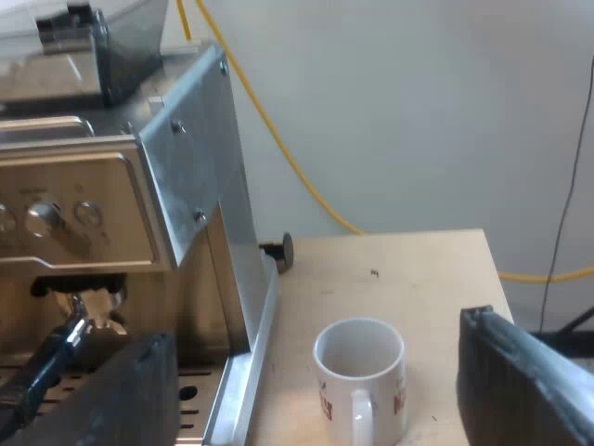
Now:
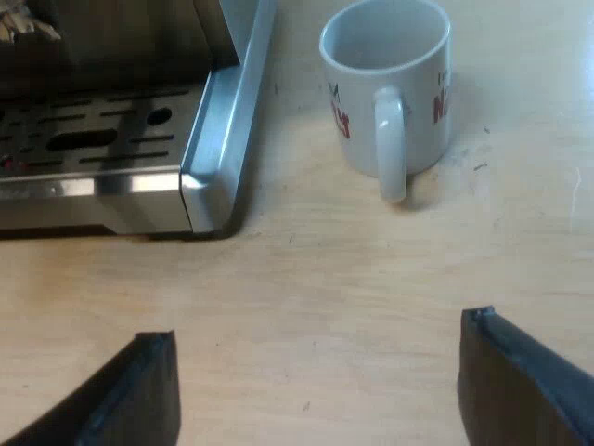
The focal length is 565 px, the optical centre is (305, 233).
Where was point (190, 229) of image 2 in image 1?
out of view
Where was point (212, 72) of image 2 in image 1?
[229, 358]
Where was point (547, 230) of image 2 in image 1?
out of view
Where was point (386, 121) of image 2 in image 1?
[360, 415]
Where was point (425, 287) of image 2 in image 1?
out of view
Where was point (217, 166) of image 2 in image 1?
[231, 438]
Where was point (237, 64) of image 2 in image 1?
[248, 352]
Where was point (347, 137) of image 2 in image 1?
[330, 419]
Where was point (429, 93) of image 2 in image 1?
[390, 393]
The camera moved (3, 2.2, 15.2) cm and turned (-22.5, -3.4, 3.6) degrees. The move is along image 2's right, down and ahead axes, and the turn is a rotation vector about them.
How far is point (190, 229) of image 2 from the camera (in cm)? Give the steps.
Same point in image 1: out of view, so can't triangulate
Depth ≈ 39.2 cm
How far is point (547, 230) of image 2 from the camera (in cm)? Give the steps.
Same point in image 1: out of view, so can't triangulate
Depth ≈ 35.8 cm
